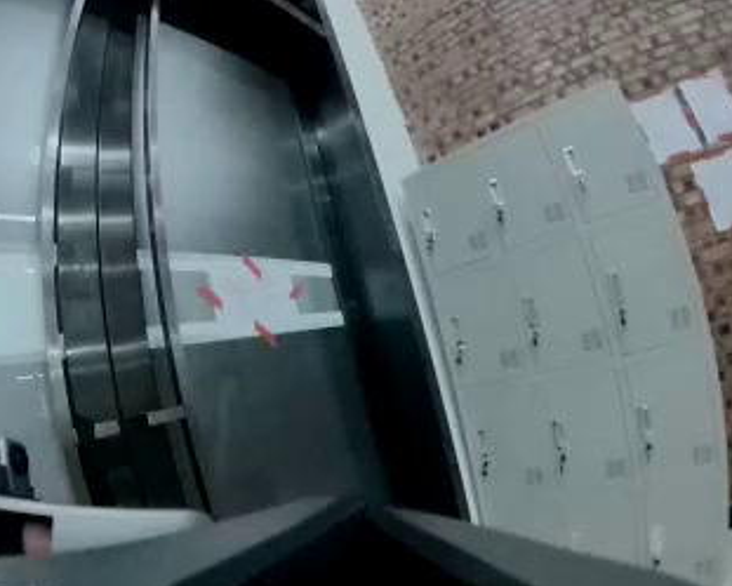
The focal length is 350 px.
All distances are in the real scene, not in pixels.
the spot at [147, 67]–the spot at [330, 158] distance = 77.6 centimetres
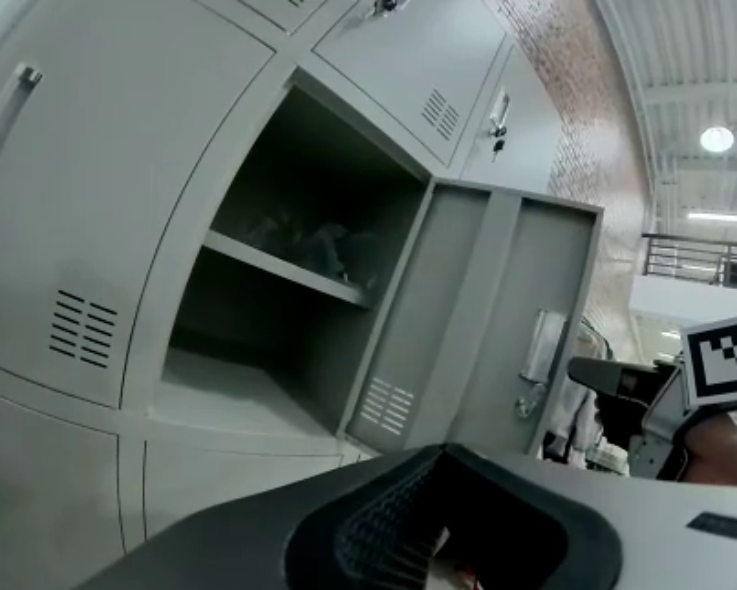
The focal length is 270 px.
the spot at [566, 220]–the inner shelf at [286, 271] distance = 37.1 centimetres
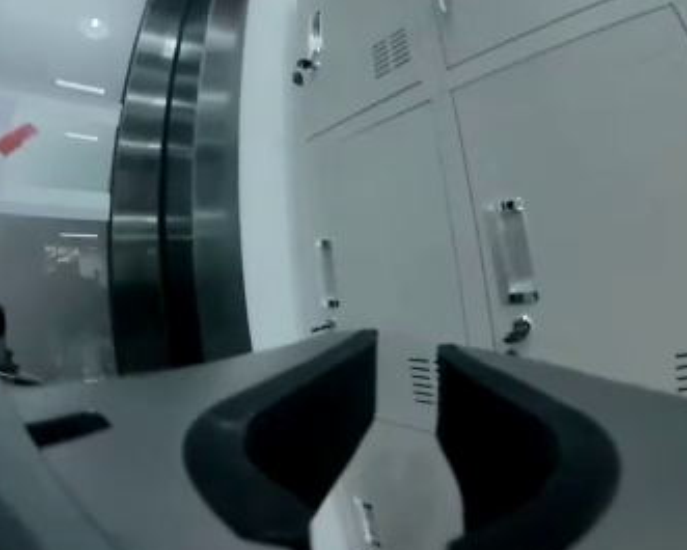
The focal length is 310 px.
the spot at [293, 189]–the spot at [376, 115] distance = 22.1 centimetres
